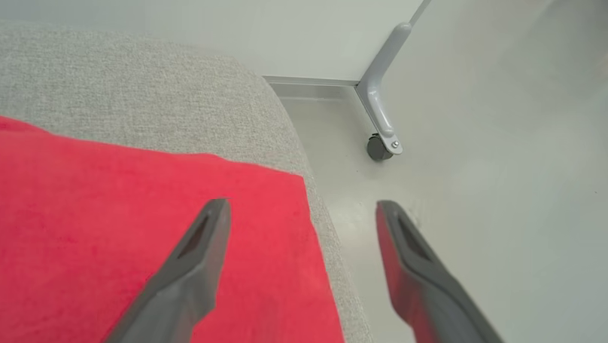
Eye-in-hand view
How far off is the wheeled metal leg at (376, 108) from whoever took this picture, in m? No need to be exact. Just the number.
0.88

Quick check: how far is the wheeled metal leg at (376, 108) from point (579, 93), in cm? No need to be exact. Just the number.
123

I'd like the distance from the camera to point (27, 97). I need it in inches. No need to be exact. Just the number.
8

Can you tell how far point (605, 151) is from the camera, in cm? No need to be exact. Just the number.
140

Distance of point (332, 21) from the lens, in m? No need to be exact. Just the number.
0.70

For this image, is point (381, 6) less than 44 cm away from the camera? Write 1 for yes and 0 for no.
0

